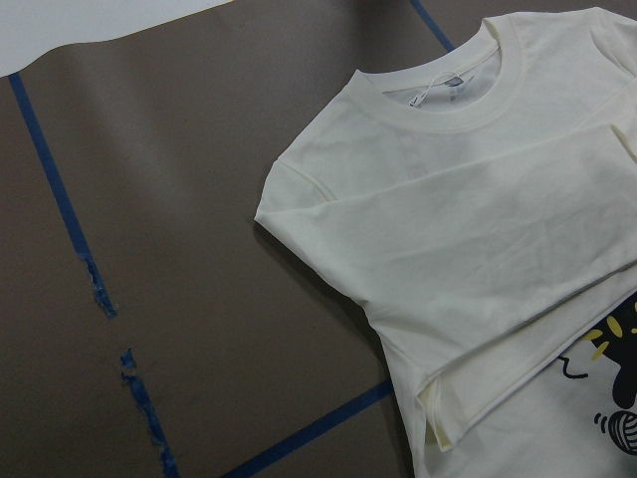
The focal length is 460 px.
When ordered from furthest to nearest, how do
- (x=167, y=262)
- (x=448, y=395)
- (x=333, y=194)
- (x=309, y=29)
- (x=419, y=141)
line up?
(x=309, y=29) > (x=419, y=141) > (x=333, y=194) > (x=167, y=262) > (x=448, y=395)

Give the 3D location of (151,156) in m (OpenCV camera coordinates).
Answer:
(-0.146, -0.074, 0.403)

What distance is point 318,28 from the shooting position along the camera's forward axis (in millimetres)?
473

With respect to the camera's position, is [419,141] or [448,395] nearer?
[448,395]

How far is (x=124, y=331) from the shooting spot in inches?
13.66

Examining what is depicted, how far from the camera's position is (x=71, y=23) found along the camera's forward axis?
1.501 ft

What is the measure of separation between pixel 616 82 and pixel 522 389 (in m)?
0.34

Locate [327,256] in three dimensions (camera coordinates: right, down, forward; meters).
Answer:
(0.007, 0.012, 0.381)

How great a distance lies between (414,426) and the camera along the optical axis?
1.079 ft

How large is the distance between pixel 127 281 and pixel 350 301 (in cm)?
17.6

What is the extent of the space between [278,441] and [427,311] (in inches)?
5.86

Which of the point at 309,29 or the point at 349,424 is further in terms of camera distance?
the point at 309,29

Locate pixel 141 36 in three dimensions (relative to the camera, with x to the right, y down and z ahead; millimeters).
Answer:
(-173, -200, 451)

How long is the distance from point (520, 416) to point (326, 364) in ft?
0.49

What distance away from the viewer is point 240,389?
0.34 meters

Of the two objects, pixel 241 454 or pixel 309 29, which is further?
pixel 309 29

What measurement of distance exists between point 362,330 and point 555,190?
0.22 m

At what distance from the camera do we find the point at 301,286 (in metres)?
0.37

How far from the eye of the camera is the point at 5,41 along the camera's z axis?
1.443 feet

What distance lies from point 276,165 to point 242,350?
160mm

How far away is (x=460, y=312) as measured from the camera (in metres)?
0.37

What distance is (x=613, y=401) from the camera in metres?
0.36

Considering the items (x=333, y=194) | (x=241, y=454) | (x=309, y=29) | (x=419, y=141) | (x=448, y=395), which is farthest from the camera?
(x=309, y=29)
